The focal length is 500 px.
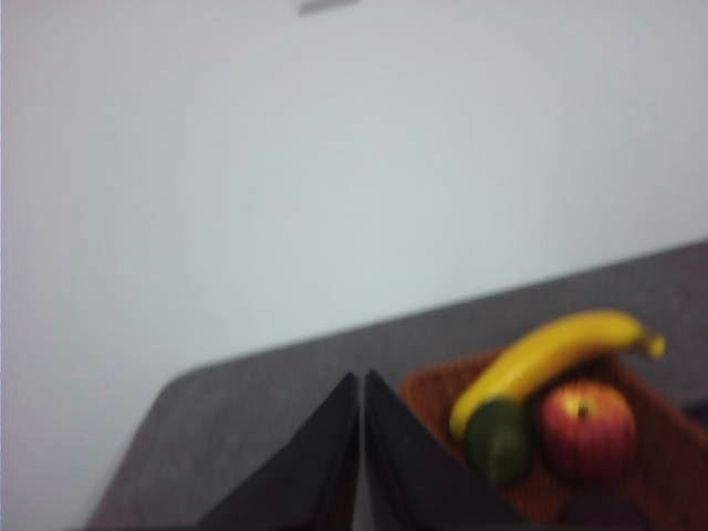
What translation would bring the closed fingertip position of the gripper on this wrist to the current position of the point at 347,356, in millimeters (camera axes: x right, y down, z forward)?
(-21, 96, 572)

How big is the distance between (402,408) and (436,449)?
16 millimetres

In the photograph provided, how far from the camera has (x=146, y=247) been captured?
693 millimetres

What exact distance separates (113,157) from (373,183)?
34.4cm

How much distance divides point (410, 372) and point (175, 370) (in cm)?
36.3

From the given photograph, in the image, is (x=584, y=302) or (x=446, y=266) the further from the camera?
(x=446, y=266)

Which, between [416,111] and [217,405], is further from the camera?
[416,111]

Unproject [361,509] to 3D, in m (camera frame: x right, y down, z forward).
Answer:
(-0.001, 0.207, 0.430)

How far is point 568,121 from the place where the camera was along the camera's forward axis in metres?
0.733

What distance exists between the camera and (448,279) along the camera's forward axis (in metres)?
0.773

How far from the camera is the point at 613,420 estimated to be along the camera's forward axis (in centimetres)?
36.0

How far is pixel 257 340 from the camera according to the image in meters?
0.756

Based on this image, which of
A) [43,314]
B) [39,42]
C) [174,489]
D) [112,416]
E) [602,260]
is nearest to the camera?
[174,489]

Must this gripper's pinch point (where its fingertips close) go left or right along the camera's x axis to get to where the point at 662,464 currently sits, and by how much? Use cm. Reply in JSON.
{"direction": "right", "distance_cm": 21.8}

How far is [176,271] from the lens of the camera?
0.708 meters

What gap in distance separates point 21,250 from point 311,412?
0.447 metres

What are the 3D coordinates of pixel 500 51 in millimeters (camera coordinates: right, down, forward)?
(189, -295, 692)

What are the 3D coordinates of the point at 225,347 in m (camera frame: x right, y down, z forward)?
(-0.205, 0.122, 0.752)

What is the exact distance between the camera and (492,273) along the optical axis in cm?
78.1

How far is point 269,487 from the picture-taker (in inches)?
2.96

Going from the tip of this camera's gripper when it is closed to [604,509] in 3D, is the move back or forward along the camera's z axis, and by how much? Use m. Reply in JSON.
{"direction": "forward", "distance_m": 0.175}

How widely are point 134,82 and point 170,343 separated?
14.14 inches

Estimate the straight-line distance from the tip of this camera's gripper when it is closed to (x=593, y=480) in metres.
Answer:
0.323

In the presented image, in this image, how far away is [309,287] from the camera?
74.3cm

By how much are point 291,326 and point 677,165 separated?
644mm

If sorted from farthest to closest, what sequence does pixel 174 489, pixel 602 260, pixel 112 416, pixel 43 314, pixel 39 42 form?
pixel 602 260 > pixel 112 416 > pixel 43 314 > pixel 39 42 > pixel 174 489

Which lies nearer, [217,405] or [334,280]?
[217,405]
